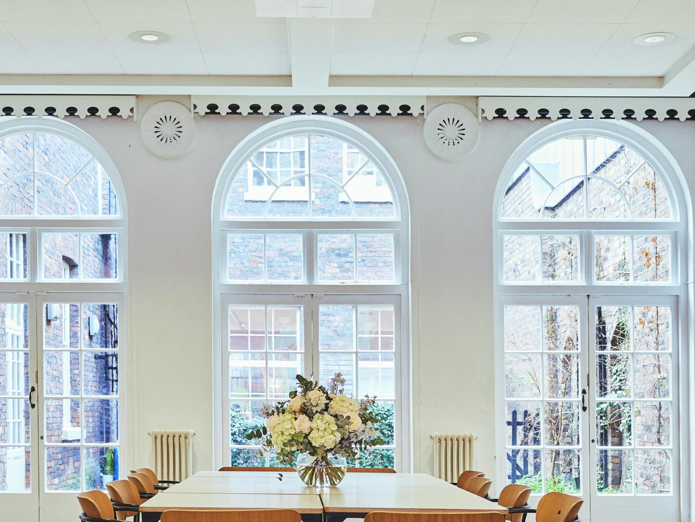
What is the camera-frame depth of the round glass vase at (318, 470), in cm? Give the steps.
Edge pixels: (296, 468), (346, 470)
True span across the view ~ 26.2 cm
Apparent span = sqrt((346 - 296)**2 + (470 - 468)**2) = 50 px
Focal length ~ 780 px
Depth = focal length * true span / apparent span = 780 * 26.2 / 50 = 408.7 cm
